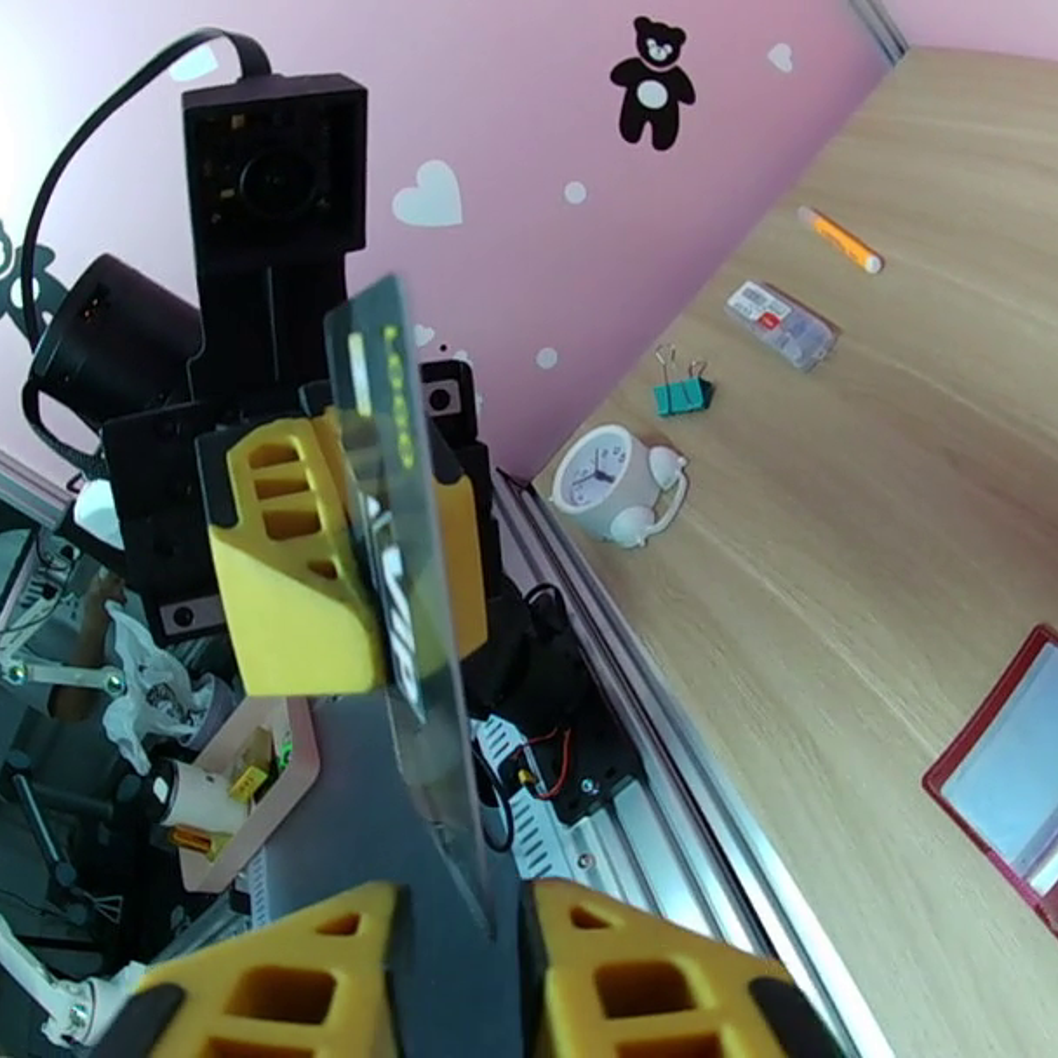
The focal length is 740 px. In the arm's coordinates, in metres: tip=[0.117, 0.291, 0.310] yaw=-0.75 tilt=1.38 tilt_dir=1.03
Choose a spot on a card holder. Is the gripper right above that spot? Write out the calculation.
Card holder: at (1032, 776)
Spot straight below the gripper: (932, 977)
Gap right in the image ≈ 0.077 m
Gap up in the image ≈ 0.069 m
Image right, in the arm's axes = (cos(yaw), sin(yaw)) = (cos(-0.75), sin(-0.75)) = (0.732, -0.682)
Image up, in the arm's axes = (-sin(yaw), cos(yaw)) = (0.682, 0.732)
Move = gap right × image right + gap up × image up = 0.077 × (0.732, -0.682) + 0.069 × (0.682, 0.732) = (0.103, -0.002) m
Goal = tip + move = (0.117, 0.291) + (0.103, -0.002) = (0.220, 0.289) m
Length of the move = √(0.103² + (-0.002)²) = 0.103 m
Lined up (within 0.02 m)? 0.103 ≥ 0.02, so no
